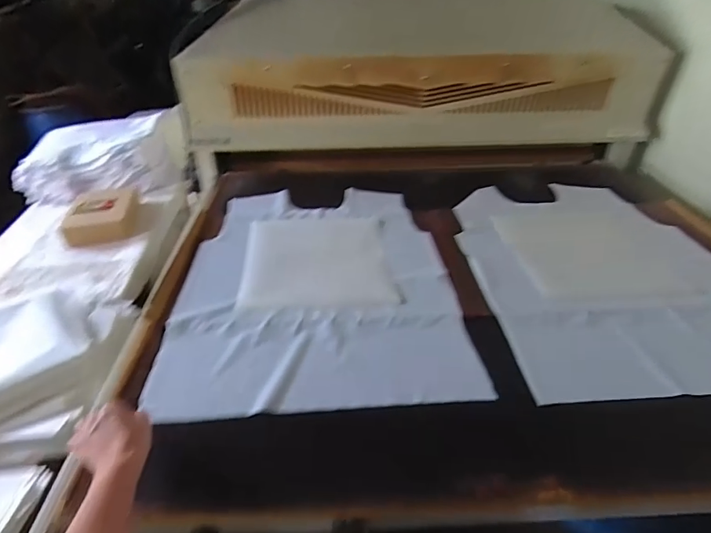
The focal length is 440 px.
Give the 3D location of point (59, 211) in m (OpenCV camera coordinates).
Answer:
(-1.178, -0.220, 1.722)

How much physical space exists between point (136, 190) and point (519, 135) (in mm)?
1388

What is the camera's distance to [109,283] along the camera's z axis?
1.282 meters

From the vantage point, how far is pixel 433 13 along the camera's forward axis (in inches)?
44.38

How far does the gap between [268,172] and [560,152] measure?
3.329 ft

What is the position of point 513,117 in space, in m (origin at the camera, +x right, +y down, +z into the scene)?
(0.492, -0.466, 1.371)

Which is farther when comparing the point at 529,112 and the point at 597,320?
the point at 529,112

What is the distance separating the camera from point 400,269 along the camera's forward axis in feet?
3.075

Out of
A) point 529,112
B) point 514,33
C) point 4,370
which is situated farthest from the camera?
point 529,112

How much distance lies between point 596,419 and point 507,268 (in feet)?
1.094

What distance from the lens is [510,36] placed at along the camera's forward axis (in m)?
1.181

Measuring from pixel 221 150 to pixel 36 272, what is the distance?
2.229 ft

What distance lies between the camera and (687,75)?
145.1 cm

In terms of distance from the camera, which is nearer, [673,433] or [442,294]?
[673,433]

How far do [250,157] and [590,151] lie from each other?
1.146 metres

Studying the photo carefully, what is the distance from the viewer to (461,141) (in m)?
1.398

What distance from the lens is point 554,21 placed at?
1.154 m

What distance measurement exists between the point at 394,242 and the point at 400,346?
0.330 metres

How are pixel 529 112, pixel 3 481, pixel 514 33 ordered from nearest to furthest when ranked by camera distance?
1. pixel 3 481
2. pixel 514 33
3. pixel 529 112

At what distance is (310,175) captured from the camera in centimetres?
133.5

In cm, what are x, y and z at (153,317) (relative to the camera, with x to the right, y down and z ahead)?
(-37.2, 9.4, 79.9)

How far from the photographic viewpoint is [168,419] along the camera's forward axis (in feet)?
2.078

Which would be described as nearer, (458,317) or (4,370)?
(458,317)
